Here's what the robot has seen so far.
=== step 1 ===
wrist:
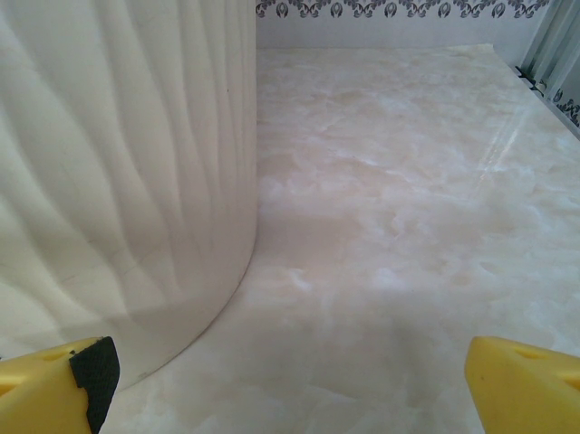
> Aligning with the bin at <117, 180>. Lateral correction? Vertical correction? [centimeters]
The offset is 4.6 centimeters to the left and 4.1 centimeters up.
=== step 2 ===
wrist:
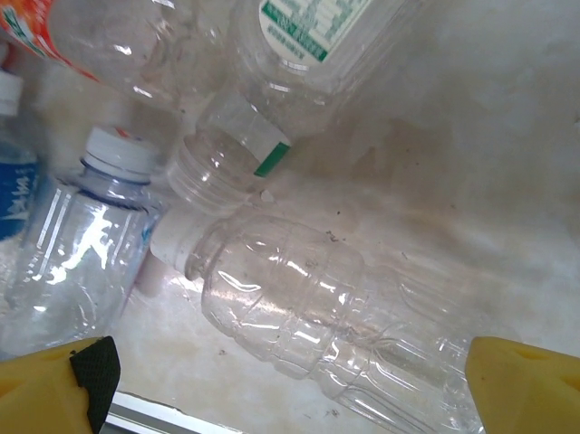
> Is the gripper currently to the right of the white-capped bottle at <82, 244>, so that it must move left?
yes
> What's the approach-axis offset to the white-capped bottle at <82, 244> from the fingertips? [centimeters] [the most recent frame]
7.7 centimeters forward.
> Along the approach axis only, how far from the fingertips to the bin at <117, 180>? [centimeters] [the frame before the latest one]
2.0 centimeters forward.
